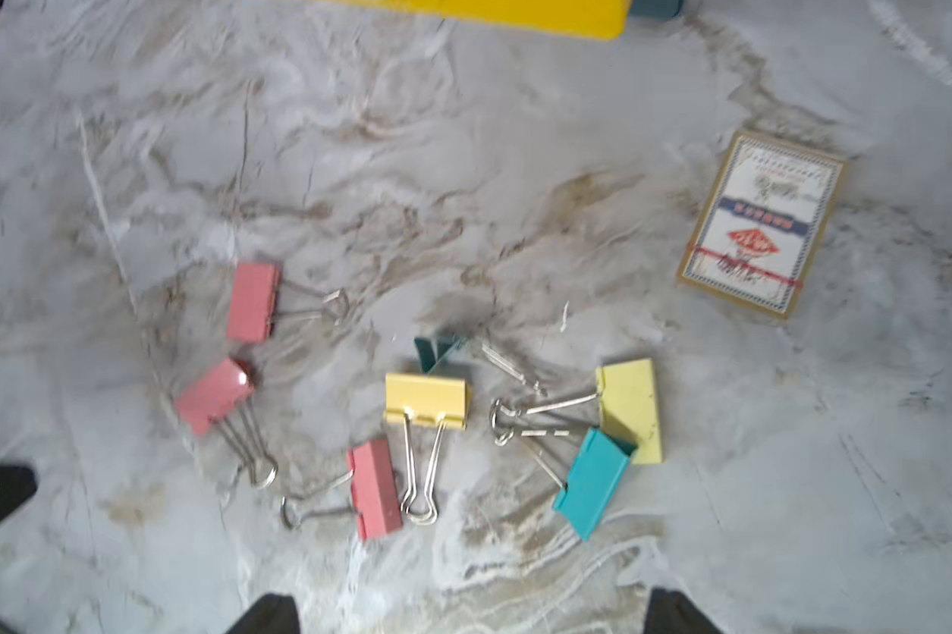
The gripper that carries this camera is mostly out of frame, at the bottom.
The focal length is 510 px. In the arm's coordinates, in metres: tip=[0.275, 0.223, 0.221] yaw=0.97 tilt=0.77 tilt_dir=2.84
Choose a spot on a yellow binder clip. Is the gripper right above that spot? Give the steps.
Yellow binder clip: pixel (421, 398)
Where the gripper would land: (574, 526)
Gap right in the image ≈ -0.087 m
Gap up in the image ≈ 0.064 m
Image right, in the arm's axes = (cos(yaw), sin(yaw)) = (cos(0.97), sin(0.97)) = (0.565, 0.825)
Image up, in the arm's axes = (-sin(yaw), cos(yaw)) = (-0.825, 0.565)
Move = gap right × image right + gap up × image up = -0.087 × (0.565, 0.825) + 0.064 × (-0.825, 0.565) = (-0.102, -0.036) m
Target = tip + move = (0.275, 0.223) + (-0.102, -0.036) = (0.173, 0.187) m
Distance to move = √((-0.102)² + (-0.036)²) = 0.108 m
Lined up (within 0.02 m)? 0.108 ≥ 0.02, so no
